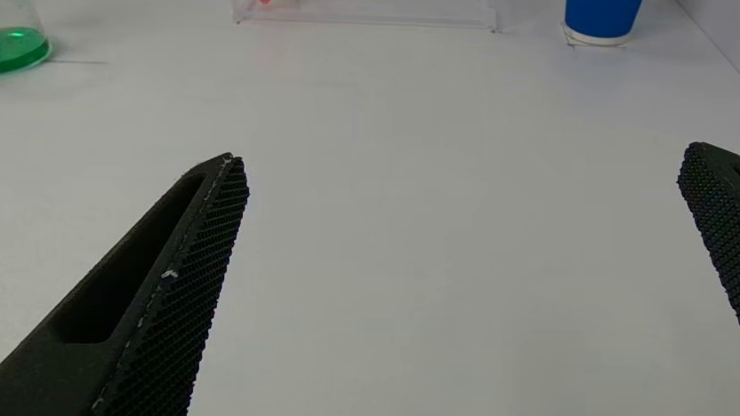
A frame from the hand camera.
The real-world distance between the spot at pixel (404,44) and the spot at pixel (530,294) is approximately 28 centimeters.
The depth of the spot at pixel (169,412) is 9 centimeters.
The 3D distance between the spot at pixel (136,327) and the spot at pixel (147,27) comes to 50 centimeters.
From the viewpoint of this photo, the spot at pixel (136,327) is 8 centimeters away.
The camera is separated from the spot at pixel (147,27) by 52 centimeters.
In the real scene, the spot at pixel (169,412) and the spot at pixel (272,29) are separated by 47 centimeters, point to point.
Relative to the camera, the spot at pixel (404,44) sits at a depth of 49 centimeters.
